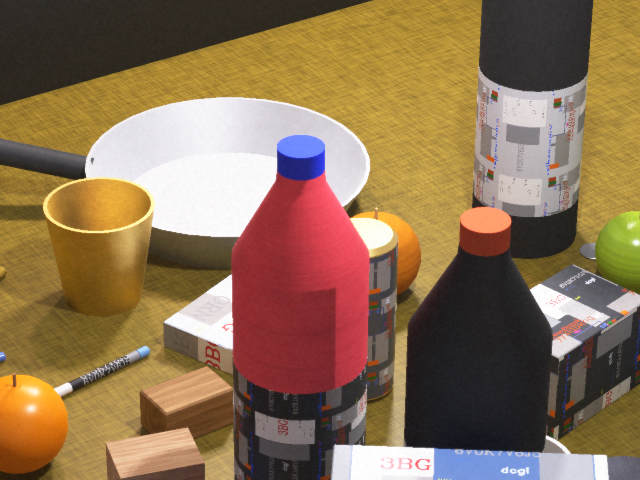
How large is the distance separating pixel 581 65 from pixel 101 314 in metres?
0.429

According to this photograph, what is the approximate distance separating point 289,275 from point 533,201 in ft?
1.623

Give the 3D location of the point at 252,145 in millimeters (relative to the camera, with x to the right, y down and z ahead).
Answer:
(-60, -84, 2083)

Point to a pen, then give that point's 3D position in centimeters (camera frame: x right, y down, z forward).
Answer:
[102,371], at (-16.5, 10.0, 178.4)

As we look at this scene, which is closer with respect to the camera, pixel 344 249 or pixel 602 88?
pixel 344 249

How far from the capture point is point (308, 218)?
57.43 inches

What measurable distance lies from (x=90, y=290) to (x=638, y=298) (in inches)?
16.83

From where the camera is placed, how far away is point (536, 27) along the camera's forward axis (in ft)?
6.013

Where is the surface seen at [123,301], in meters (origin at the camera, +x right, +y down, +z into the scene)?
(-0.155, 0.049, 1.859)

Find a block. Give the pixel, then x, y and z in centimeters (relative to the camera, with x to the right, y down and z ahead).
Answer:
(188, 404), at (-9.5, 11.9, 170.4)

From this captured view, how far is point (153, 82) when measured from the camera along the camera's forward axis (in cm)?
220.8

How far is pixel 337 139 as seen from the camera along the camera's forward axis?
2041 mm

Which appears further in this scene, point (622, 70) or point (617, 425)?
point (622, 70)

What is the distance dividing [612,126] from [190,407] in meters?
0.608

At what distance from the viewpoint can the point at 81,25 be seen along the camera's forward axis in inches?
85.75

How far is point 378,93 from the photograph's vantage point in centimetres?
219.2

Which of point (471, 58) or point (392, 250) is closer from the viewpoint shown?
point (392, 250)

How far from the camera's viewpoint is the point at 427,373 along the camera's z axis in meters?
1.403

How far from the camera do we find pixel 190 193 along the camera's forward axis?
79.59 inches
